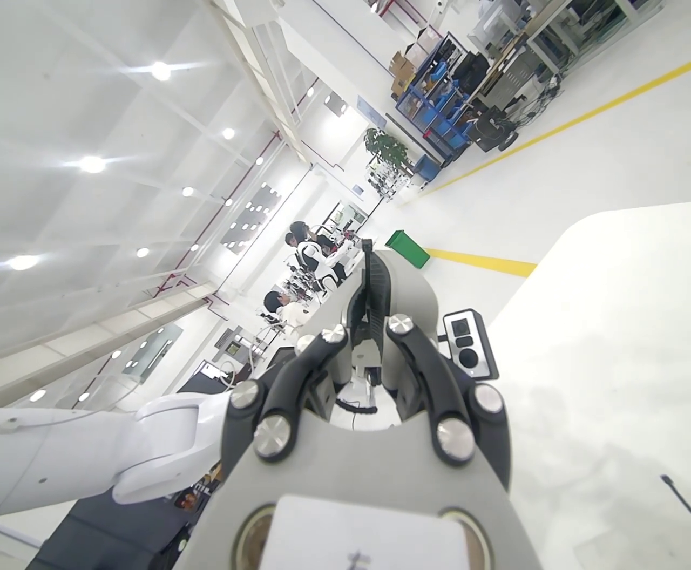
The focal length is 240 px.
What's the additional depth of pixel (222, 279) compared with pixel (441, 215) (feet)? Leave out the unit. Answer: 10.4
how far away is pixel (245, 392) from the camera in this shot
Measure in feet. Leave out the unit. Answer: 0.2
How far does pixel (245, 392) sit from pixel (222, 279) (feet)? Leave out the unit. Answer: 25.2
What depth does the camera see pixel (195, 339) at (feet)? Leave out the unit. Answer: 19.6
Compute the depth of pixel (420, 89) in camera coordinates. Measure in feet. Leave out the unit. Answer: 14.5
